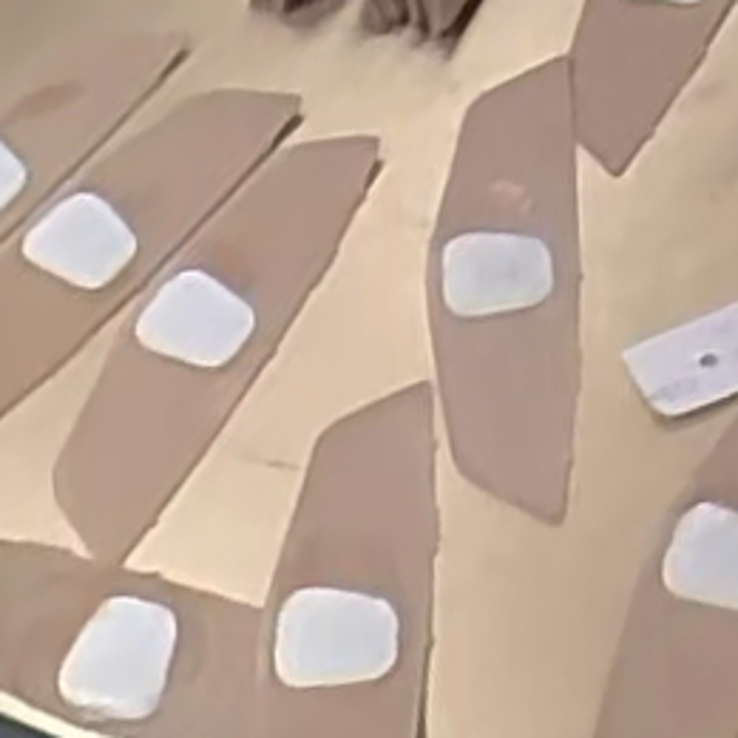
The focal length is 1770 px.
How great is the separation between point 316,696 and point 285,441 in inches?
3.61

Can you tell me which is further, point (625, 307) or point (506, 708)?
point (625, 307)

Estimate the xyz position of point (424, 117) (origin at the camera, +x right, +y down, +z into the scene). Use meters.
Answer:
(0.020, -0.091, 0.647)

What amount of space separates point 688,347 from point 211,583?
176 millimetres

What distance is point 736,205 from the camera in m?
0.616

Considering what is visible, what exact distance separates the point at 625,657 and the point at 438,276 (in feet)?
0.498

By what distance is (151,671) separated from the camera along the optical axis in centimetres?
56.1

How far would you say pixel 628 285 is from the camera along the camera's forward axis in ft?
1.997

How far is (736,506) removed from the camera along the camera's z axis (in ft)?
1.842

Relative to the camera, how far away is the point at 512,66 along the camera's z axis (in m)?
0.652

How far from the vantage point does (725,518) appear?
0.558 meters

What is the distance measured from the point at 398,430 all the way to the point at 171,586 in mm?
90

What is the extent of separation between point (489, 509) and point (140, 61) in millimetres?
227

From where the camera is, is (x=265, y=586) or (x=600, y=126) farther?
(x=600, y=126)

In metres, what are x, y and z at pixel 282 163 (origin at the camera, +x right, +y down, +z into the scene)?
(-0.031, -0.074, 0.647)

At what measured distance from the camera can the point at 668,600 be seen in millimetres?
552

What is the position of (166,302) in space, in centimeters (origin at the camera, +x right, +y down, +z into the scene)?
(-7.0, -2.3, 62.4)

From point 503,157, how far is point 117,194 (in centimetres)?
13.9

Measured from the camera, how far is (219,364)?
613 millimetres

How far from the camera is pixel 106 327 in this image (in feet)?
2.052
